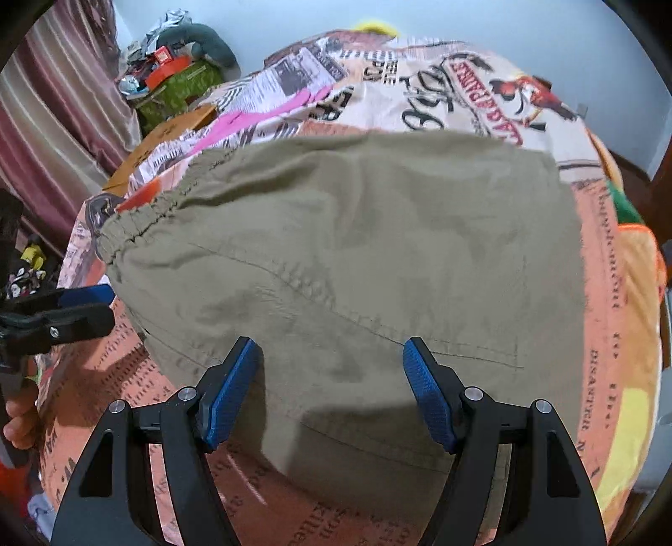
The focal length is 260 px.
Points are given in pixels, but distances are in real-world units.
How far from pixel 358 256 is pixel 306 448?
0.342 ft

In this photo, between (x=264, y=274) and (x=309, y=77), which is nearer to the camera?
(x=264, y=274)

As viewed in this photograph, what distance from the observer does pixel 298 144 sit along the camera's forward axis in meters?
0.216

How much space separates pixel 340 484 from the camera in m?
0.084

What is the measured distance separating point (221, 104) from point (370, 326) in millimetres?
972

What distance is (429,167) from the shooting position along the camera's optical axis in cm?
19.0

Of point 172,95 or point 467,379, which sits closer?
point 467,379

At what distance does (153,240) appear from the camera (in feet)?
0.553

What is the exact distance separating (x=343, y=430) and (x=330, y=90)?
0.478 m

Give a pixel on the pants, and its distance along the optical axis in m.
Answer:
(357,261), 0.146 m

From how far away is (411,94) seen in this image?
0.913 ft

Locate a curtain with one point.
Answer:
[55,105]

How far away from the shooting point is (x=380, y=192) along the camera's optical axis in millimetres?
175

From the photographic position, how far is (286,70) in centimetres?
48.2

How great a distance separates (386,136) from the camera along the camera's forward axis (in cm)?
22.1

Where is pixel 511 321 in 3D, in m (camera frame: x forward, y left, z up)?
(0.114, -0.100, -0.023)

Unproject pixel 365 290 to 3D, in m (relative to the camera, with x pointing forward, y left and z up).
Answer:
(0.135, -0.019, -0.006)

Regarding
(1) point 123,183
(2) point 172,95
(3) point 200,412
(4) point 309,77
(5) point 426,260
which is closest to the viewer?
(3) point 200,412

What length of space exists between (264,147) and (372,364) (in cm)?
20.3
